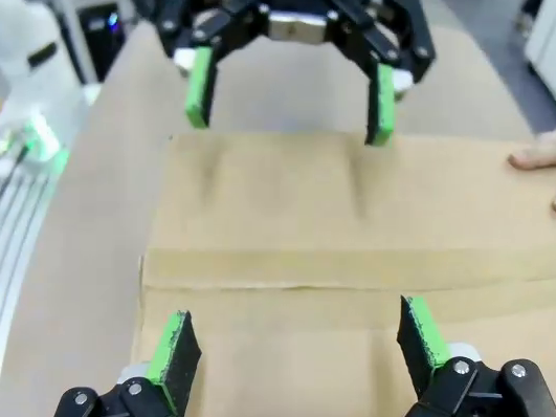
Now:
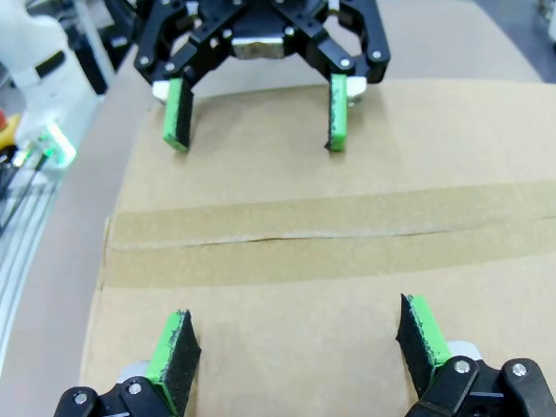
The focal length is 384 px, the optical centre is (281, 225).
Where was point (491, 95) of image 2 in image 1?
[489, 152]
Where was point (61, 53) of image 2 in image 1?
[53, 45]
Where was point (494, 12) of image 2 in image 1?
[472, 25]
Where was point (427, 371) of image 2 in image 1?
on the gripper
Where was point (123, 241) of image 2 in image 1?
[155, 279]
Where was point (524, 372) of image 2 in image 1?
on the gripper
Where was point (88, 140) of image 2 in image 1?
[81, 142]
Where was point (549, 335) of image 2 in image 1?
hidden
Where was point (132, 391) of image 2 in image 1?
on the gripper
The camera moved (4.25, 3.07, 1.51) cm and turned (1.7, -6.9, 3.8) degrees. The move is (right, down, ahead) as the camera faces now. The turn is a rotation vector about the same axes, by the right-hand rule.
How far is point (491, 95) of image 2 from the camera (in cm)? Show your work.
Match in image 1: (489, 152)
Lens distortion: too large to triangulate
Depth by eye ≈ 23.6 cm
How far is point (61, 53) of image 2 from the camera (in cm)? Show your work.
Match in image 1: (53, 45)
Lens distortion: too large to triangulate
Depth by eye ≈ 47.4 cm
